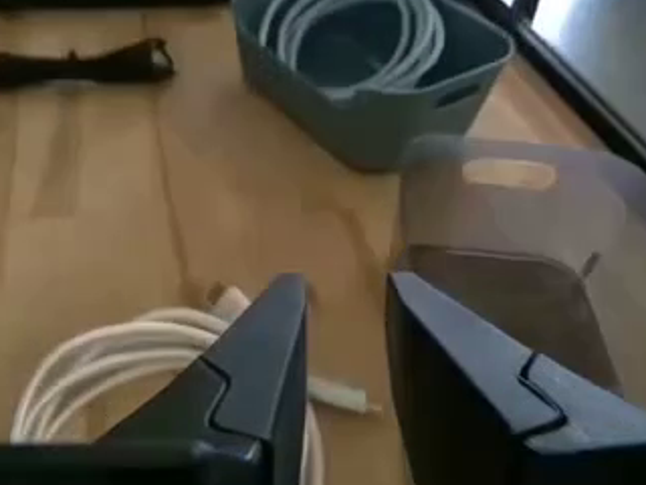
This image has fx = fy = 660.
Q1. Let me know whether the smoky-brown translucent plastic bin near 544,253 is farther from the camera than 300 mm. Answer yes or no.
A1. Yes

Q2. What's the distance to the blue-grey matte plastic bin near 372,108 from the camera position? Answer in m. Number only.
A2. 0.427

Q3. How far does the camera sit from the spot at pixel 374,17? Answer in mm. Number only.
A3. 544

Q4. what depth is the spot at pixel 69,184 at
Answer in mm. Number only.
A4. 428

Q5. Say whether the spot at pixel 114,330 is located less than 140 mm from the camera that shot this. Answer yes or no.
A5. No

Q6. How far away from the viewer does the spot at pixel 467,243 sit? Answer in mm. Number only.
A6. 412

